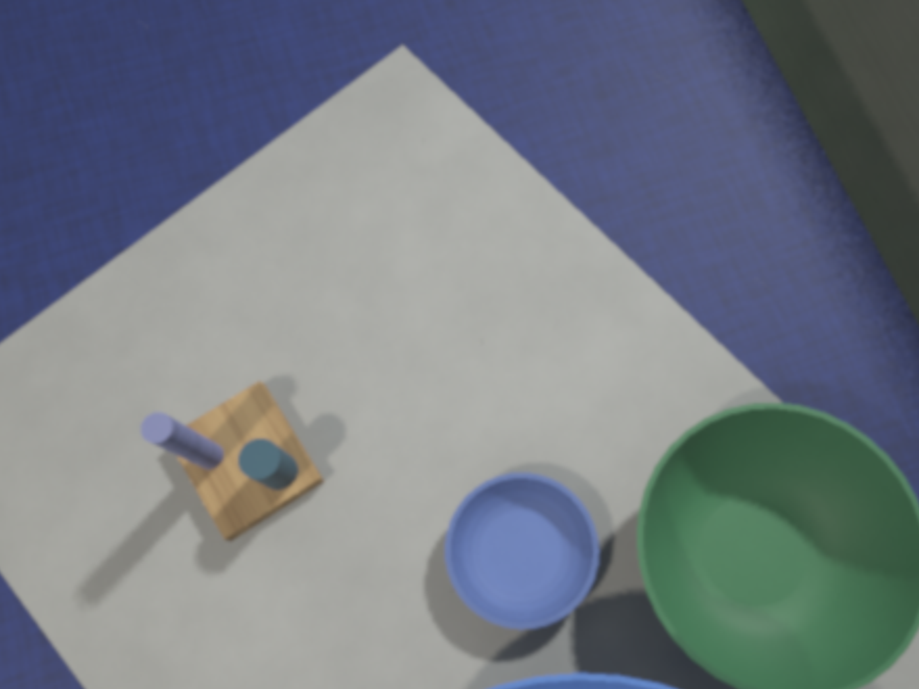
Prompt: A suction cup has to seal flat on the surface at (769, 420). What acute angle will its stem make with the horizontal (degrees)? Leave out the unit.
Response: 23

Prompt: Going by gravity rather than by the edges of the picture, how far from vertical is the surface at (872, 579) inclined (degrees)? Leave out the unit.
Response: 37

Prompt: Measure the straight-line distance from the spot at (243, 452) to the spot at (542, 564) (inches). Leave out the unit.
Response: 6.5

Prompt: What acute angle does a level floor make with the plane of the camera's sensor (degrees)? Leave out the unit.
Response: 20

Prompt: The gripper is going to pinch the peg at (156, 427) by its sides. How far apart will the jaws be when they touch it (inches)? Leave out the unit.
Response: 0.6

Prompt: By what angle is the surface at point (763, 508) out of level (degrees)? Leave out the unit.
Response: 1

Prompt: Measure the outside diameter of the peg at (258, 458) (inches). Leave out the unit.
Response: 0.8

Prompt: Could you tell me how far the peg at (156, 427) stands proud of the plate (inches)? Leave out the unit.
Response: 2.6

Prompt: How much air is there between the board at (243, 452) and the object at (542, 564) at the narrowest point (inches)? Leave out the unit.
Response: 2.9

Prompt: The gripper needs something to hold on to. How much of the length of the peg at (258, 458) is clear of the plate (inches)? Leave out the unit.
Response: 1.4

